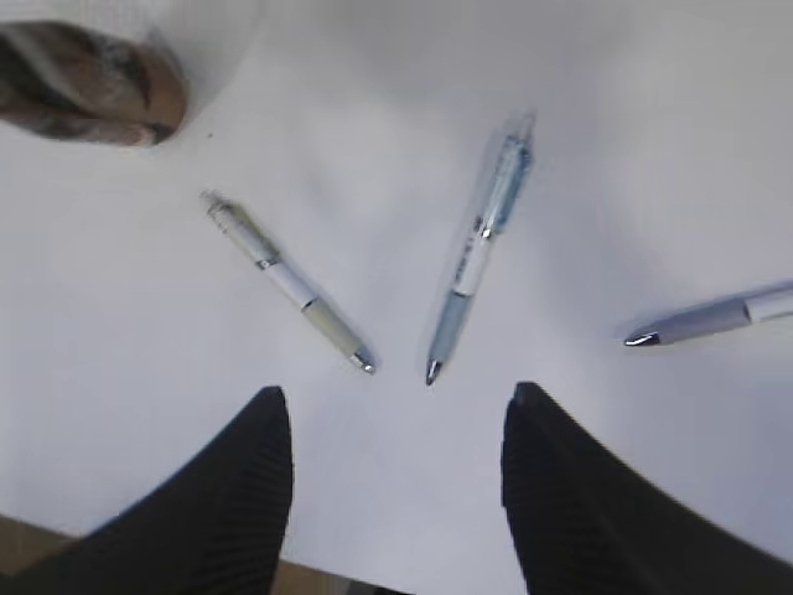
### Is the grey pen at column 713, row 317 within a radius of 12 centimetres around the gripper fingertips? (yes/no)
No.

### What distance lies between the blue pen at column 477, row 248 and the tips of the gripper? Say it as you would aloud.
Twenty-one centimetres.

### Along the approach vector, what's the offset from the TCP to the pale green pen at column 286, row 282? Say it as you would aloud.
Twenty-two centimetres.

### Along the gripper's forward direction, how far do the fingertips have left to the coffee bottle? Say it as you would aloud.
Twenty-two centimetres.

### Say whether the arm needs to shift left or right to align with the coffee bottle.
Left.

